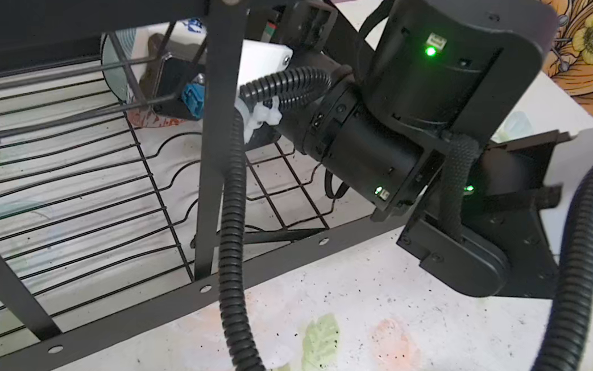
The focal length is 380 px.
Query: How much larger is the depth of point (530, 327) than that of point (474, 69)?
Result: Approximately 18.5 cm.
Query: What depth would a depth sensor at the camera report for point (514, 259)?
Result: Approximately 20.9 cm.
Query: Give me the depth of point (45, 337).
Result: Approximately 18.4 cm.
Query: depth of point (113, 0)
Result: Approximately 9.5 cm.
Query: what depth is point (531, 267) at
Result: Approximately 20.7 cm.
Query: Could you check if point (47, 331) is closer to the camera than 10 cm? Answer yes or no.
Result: No.
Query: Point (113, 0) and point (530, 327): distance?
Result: Approximately 40.6 cm.
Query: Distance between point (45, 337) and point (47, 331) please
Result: Approximately 0.7 cm.
